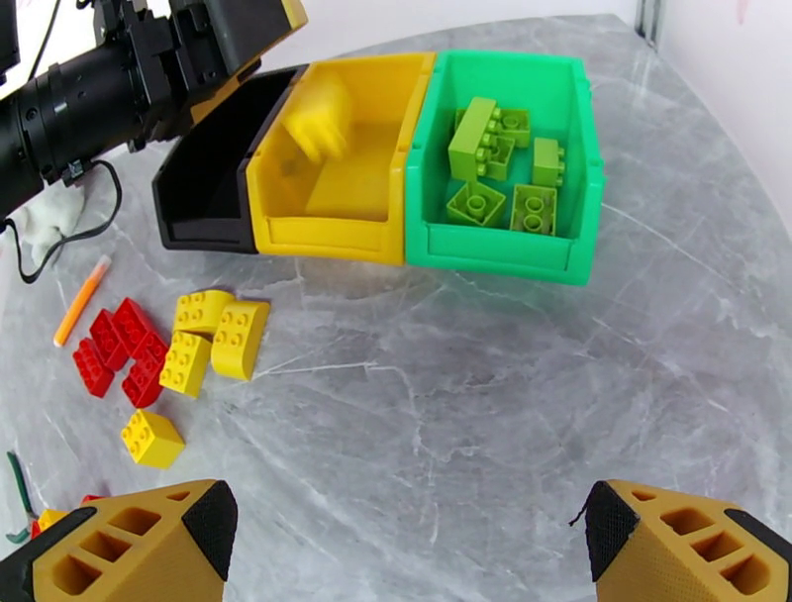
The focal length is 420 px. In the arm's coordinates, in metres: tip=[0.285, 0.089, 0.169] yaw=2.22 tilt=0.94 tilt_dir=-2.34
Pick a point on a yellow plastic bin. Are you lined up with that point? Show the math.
Yellow plastic bin: at (331, 201)
Where the gripper would land if lowered straight down: (466, 498)
Error right in the image: about -0.098 m
Error up in the image: about 0.235 m
Image right, in the arm's axes = (cos(yaw), sin(yaw)) = (cos(2.22), sin(2.22)) = (-0.605, 0.797)
Image up, in the arm's axes = (-sin(yaw), cos(yaw)) = (-0.797, -0.605)
Move = error right * image right + error up * image up = -0.098 * (-0.605, 0.797) + 0.235 * (-0.797, -0.605) = (-0.128, -0.220) m
Target = tip + move = (0.285, 0.089) + (-0.128, -0.220) = (0.157, -0.131) m
Distance to move = sqrt((-0.128)^2 + (-0.220)^2) = 0.255 m
Lined up (within 0.02 m)? 0.255 >= 0.02, so no
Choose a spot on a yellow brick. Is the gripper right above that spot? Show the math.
Yellow brick: at (152, 440)
Where the gripper would land if lowered straight down: (466, 498)
Error right in the image: about -0.218 m
Error up in the image: about 0.026 m
Image right, in the arm's axes = (cos(yaw), sin(yaw)) = (cos(2.22), sin(2.22)) = (-0.605, 0.797)
Image up, in the arm's axes = (-sin(yaw), cos(yaw)) = (-0.797, -0.605)
Move = error right * image right + error up * image up = -0.218 * (-0.605, 0.797) + 0.026 * (-0.797, -0.605) = (0.111, -0.189) m
Target = tip + move = (0.285, 0.089) + (0.111, -0.189) = (0.396, -0.100) m
Distance to move = sqrt(0.111^2 + (-0.189)^2) = 0.219 m
Lined up (within 0.02 m)? 0.219 >= 0.02, so no
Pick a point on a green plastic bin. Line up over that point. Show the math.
Green plastic bin: at (550, 86)
Where the gripper would land if lowered straight down: (466, 498)
Error right in the image: about 0.100 m
Error up in the image: about 0.291 m
Image right, in the arm's axes = (cos(yaw), sin(yaw)) = (cos(2.22), sin(2.22)) = (-0.605, 0.797)
Image up, in the arm's axes = (-sin(yaw), cos(yaw)) = (-0.797, -0.605)
Move = error right * image right + error up * image up = 0.100 * (-0.605, 0.797) + 0.291 * (-0.797, -0.605) = (-0.292, -0.096) m
Target = tip + move = (0.285, 0.089) + (-0.292, -0.096) = (-0.007, -0.007) m
Distance to move = sqrt((-0.292)^2 + (-0.096)^2) = 0.307 m
Already lined up (within 0.02 m)? 0.307 >= 0.02, so no
